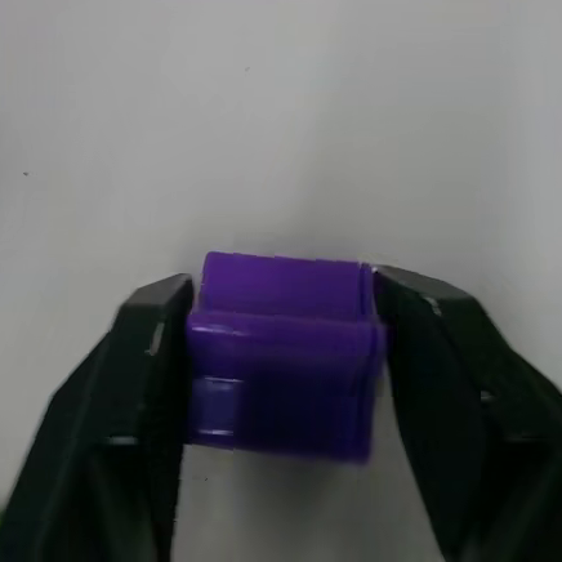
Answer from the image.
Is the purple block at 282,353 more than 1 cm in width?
yes
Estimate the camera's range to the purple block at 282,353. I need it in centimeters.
8 cm.
